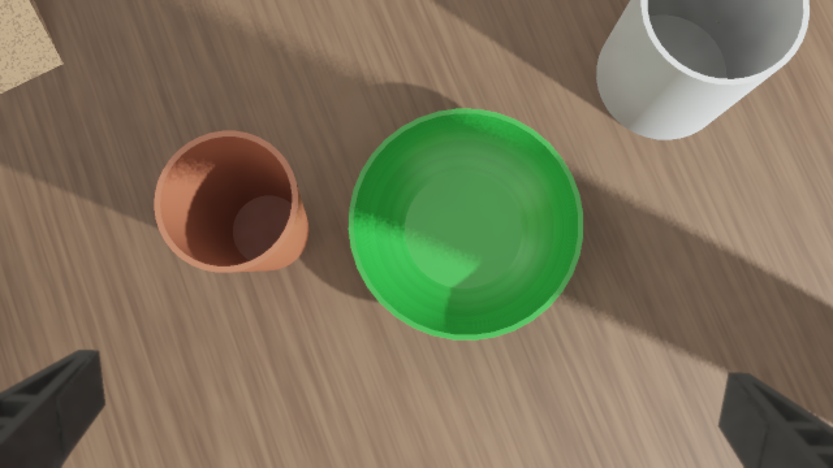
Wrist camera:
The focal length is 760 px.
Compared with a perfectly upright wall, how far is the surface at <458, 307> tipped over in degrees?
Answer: 48
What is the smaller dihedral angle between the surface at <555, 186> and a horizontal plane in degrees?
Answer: 56
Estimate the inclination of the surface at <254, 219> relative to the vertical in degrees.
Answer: 90
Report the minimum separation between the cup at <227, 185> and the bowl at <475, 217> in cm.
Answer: 2.5
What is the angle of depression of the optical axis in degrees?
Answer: 82
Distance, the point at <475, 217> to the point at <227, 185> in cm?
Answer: 15.1
